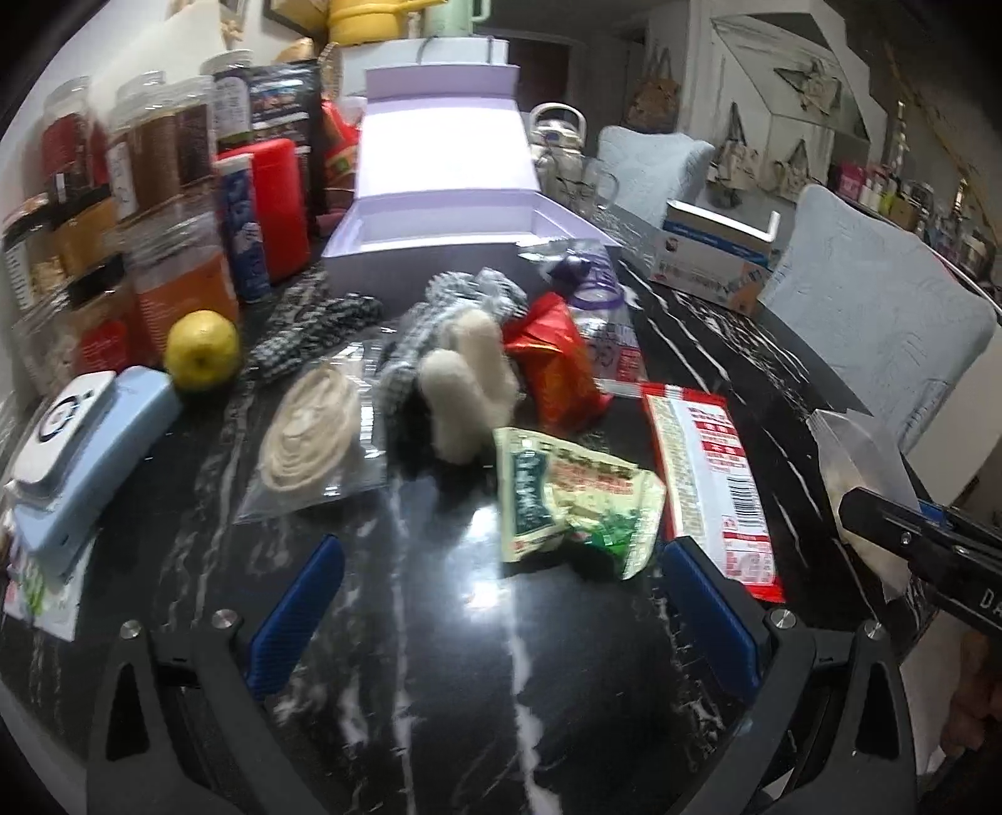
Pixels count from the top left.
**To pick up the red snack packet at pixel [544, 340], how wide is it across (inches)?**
1.3 in

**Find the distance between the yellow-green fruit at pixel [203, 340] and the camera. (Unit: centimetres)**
17.8 cm

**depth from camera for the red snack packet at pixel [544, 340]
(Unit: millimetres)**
178 mm

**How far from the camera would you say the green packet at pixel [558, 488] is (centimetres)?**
14.9 cm

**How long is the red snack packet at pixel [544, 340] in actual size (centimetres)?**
6.3 cm

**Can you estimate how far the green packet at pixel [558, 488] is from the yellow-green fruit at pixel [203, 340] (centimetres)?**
21.7 cm

